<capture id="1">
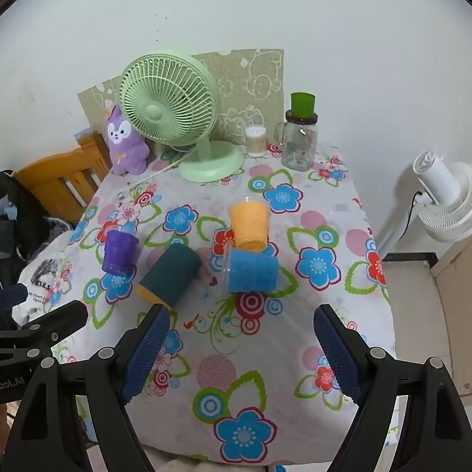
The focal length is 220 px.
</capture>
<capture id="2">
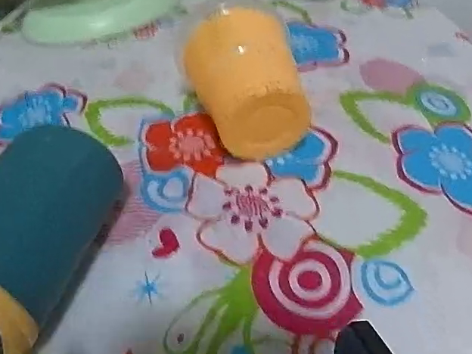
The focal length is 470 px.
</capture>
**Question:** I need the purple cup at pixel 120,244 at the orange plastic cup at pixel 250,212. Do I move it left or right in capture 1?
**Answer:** Right.

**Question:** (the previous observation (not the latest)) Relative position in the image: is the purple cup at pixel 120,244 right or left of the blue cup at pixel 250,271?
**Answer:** Left.

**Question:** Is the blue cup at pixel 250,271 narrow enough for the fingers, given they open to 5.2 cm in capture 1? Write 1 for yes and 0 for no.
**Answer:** 0

